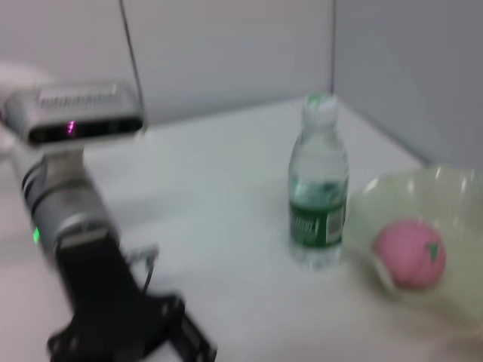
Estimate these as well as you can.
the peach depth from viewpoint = 0.433 m
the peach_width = 0.061 m
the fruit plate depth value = 0.528 m
